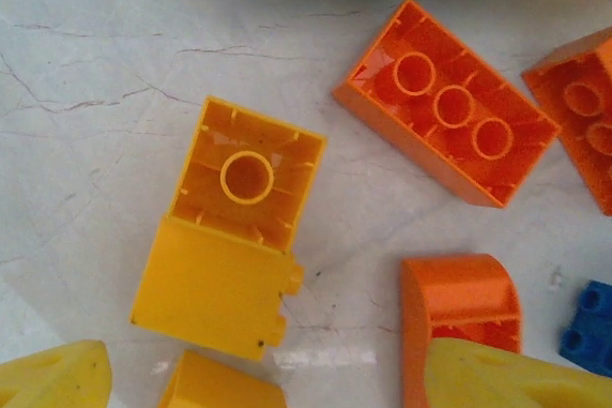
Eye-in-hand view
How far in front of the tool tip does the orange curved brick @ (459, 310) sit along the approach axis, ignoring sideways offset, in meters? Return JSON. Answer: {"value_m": 0.036}
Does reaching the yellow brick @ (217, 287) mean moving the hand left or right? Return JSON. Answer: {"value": "left"}
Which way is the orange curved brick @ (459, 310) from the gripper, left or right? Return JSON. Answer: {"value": "right"}
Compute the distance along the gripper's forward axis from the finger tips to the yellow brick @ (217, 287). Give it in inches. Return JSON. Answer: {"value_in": 0.9}
